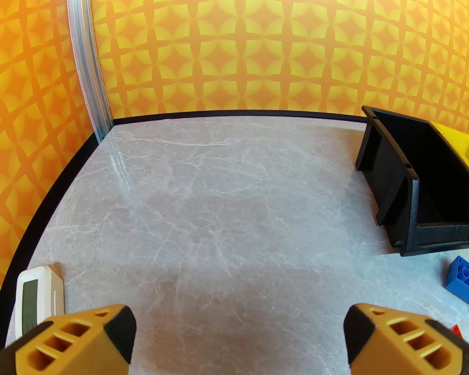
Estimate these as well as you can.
TCP advance needed to reach the black bin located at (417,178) - 0.080 metres
hand-cam up/down offset from the gripper axis to the black bin - 0.023 metres up
the black bin lateral offset from jaws - 0.162 metres right
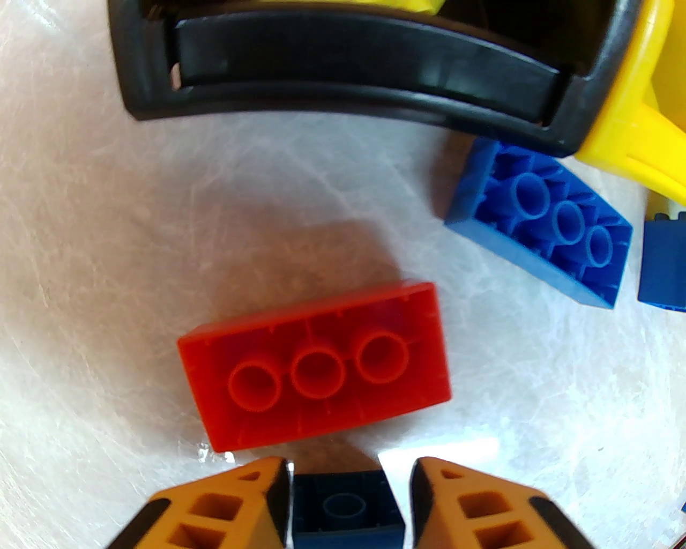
TCP advance needed to reach the blue brick located at (520,205) - 0.030 metres
hand-cam up/down offset from the gripper axis to the blue brick located at (520,205) - 0.061 metres up
the blue brick located at (520,205) lateral offset from jaws - 0.058 metres right
